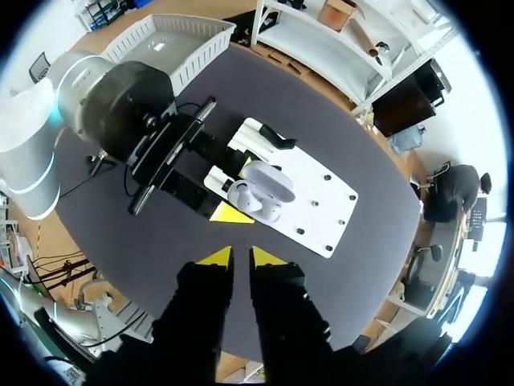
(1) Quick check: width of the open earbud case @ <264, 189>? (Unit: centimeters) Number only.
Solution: 3.9
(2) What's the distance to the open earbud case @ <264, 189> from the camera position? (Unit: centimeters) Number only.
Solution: 13.6
